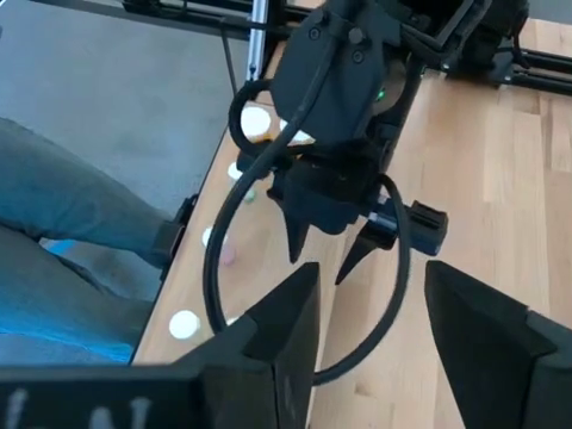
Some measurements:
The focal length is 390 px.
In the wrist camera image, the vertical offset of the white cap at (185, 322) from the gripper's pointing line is seventeen centimetres down.
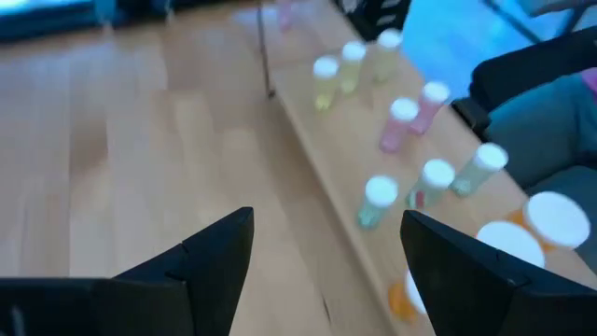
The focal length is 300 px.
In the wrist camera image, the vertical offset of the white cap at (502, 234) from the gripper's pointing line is seven centimetres down.
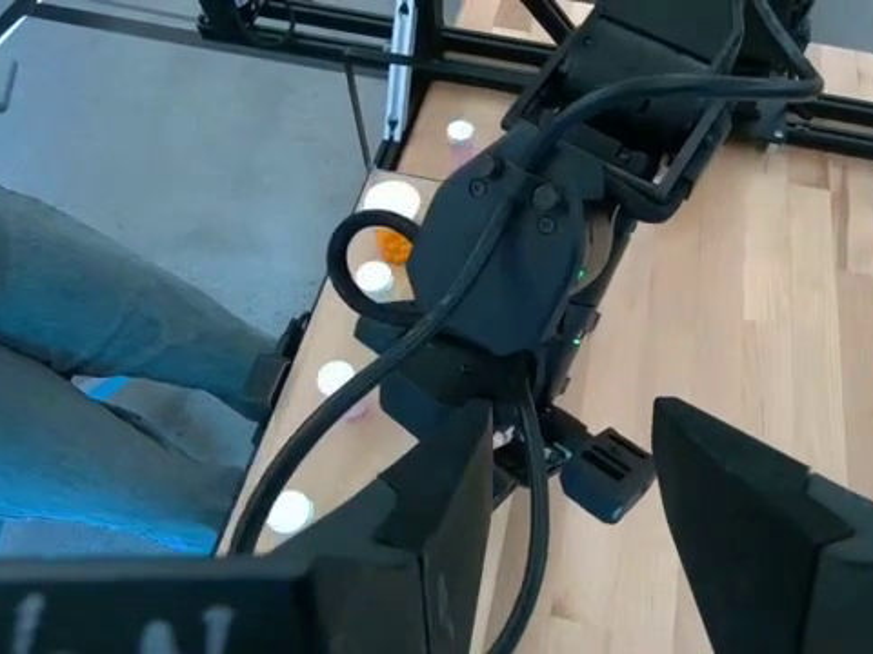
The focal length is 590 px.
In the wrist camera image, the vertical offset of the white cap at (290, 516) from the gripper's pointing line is nineteen centimetres down.
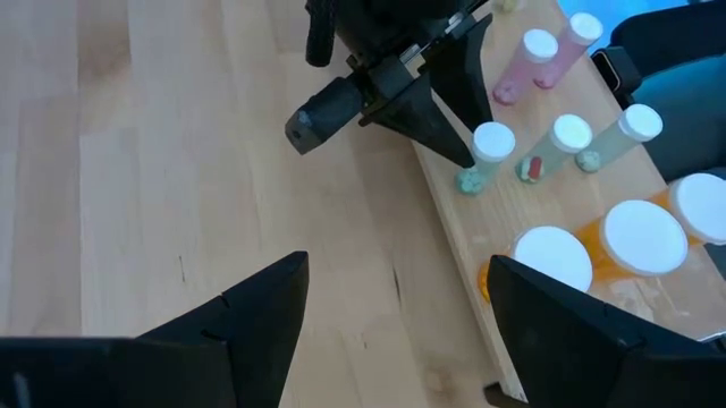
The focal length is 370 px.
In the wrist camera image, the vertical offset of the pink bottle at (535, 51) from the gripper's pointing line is seven centimetres up.
